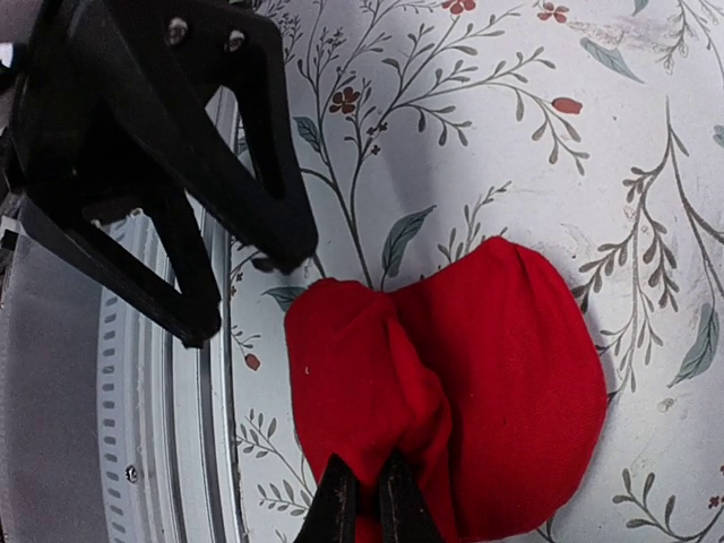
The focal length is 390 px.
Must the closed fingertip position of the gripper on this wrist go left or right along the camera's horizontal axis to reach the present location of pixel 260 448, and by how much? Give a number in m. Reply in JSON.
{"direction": "left", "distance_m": 0.042}

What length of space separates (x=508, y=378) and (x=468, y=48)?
0.431 feet

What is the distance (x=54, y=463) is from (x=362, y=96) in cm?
35.1

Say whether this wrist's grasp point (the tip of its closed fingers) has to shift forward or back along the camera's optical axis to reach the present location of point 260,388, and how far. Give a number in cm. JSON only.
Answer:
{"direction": "forward", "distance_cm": 5.0}

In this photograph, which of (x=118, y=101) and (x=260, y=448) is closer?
(x=118, y=101)

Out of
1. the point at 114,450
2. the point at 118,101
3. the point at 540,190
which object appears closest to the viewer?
the point at 118,101

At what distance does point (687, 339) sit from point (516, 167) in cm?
7.8

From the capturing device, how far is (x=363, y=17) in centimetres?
17.7

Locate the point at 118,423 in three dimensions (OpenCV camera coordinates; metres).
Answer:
(-0.144, 0.090, 0.181)

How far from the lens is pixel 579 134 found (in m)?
0.112

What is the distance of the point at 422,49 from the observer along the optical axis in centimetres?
15.2

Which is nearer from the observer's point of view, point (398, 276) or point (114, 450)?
point (398, 276)

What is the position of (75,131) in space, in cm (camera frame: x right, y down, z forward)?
(-8.8, -4.2, 8.9)

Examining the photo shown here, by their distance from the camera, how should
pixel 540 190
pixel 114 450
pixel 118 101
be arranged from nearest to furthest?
pixel 118 101, pixel 540 190, pixel 114 450

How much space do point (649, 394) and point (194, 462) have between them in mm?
180

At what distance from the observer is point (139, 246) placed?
0.684 feet

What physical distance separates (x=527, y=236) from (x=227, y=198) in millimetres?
88

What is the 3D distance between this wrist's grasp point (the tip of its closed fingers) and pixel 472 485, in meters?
0.029

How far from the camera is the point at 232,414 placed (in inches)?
5.83

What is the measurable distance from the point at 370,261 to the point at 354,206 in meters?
0.024

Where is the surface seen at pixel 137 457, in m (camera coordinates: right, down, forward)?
(-0.123, 0.102, 0.167)

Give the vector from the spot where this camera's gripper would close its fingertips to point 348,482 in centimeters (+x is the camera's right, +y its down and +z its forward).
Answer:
(-0.5, -0.5, -1.7)

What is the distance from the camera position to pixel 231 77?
0.328 feet

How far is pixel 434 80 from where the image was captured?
145 millimetres

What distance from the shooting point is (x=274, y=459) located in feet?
0.434

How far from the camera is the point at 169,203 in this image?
12.2cm

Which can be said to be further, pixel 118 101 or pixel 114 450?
pixel 114 450
